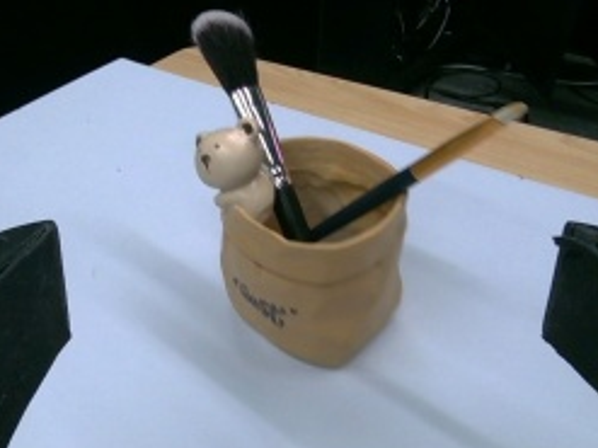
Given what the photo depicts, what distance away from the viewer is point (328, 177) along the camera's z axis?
0.249m

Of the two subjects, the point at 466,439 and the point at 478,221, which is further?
the point at 478,221

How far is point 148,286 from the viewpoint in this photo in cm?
28.2

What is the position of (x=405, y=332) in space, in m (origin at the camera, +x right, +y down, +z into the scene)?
(0.049, 0.051, 0.250)

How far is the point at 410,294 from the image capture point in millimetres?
268

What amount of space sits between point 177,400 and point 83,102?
32.3 cm

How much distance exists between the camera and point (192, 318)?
264 millimetres

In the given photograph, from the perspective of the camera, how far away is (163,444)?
0.700ft

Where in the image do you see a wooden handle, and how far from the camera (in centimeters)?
(437,161), 19.8 centimeters

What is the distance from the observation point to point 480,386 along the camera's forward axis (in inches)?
9.00

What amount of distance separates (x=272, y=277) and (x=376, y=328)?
0.059 metres

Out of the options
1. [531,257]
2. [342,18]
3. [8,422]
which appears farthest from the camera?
[342,18]

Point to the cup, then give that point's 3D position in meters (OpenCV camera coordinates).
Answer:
(315, 284), at (0.006, 0.023, 0.198)

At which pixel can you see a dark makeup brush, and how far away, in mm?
[250,102], 221 mm

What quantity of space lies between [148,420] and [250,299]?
2.68 inches

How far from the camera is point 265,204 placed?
20.8 cm

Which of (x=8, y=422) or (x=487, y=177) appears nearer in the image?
(x=8, y=422)

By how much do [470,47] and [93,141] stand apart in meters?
1.773

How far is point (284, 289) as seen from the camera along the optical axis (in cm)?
20.7

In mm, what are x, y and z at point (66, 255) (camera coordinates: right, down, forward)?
(-139, 19, 304)
